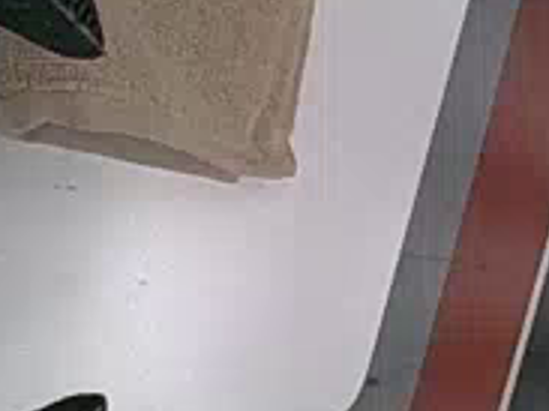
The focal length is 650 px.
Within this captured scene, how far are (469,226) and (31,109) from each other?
7.043ft

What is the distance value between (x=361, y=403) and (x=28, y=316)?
72.16 inches

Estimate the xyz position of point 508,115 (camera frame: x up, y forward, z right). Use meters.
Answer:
(0.327, 2.270, 0.845)

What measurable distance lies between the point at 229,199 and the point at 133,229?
5.9 cm

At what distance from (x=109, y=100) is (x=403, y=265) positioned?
1.81 metres

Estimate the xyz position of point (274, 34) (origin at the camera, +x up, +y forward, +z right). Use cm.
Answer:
(8.8, 34.2, 0.1)

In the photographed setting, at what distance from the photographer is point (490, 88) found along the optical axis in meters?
2.13

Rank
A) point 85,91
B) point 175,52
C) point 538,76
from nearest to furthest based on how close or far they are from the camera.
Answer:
1. point 85,91
2. point 175,52
3. point 538,76

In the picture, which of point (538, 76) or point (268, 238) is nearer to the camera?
point (268, 238)

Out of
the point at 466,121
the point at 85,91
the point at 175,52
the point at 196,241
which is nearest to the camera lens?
the point at 85,91

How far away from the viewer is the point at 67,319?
31.1cm

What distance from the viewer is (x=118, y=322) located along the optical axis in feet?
1.08

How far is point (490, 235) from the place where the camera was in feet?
7.82

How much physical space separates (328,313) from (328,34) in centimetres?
18.4

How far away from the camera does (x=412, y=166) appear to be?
1.549 feet

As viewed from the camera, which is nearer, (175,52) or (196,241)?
(175,52)

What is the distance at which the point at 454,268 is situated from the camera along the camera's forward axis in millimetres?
2243

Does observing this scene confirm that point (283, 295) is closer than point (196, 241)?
No

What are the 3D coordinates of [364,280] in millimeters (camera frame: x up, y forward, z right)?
(-54, 464, 66)

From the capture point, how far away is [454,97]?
198.9 cm

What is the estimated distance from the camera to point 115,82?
266 millimetres

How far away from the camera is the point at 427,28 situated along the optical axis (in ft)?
1.48

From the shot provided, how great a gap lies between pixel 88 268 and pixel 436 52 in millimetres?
289
